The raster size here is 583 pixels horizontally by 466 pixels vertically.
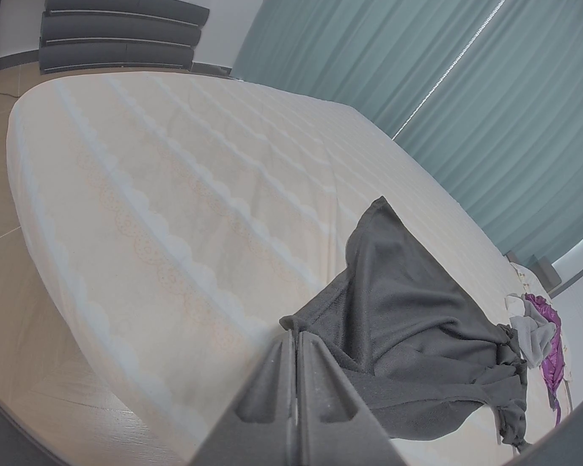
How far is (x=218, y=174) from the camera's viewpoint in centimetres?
23.0

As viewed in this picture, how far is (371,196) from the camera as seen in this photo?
0.397m

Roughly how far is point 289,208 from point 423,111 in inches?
61.69

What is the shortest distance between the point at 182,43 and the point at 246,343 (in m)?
2.130

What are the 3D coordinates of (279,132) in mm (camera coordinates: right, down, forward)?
(-22, -188, 384)

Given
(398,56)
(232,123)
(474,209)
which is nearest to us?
(232,123)

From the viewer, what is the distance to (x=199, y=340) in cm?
13.0

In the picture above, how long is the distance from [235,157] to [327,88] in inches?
65.55

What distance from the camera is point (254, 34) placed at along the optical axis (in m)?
1.563

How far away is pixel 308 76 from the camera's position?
154.5 cm

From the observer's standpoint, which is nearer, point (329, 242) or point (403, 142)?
point (329, 242)

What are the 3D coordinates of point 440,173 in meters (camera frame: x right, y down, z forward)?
(1.076, -0.425, 1.355)

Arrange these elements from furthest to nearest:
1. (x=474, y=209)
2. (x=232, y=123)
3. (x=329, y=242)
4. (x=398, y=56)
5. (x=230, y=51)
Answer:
(x=230, y=51), (x=474, y=209), (x=398, y=56), (x=232, y=123), (x=329, y=242)

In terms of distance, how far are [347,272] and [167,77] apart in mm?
442

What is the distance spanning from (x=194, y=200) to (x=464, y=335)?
0.397 metres

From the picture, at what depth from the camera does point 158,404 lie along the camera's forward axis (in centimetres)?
10.0

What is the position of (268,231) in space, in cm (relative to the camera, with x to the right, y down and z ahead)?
(-2.2, -0.1, 21.6)

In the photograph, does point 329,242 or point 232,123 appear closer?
point 329,242

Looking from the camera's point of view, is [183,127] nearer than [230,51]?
Yes

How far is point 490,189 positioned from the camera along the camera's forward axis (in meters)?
1.194

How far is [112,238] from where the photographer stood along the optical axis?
136 mm

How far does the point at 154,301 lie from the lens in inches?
5.10

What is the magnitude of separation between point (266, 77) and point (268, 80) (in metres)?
0.043
